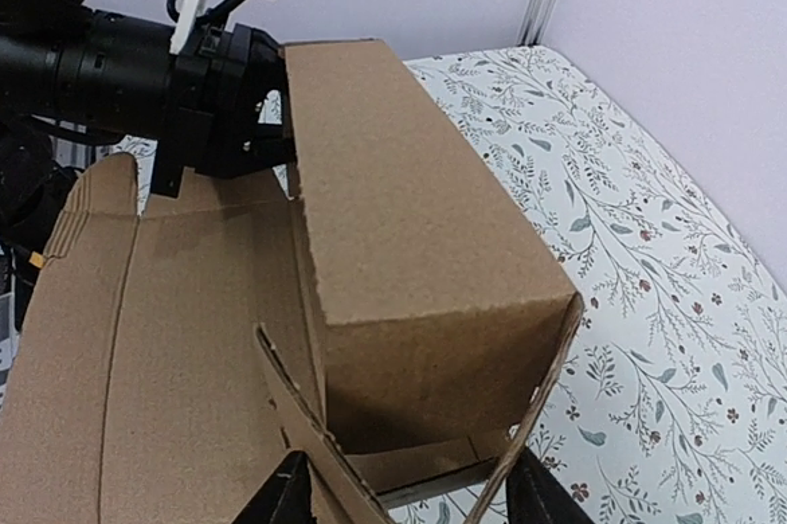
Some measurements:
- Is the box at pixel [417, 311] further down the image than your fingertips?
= no
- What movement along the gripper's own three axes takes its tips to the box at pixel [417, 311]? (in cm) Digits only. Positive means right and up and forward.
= +0.1, +4.3, +0.1
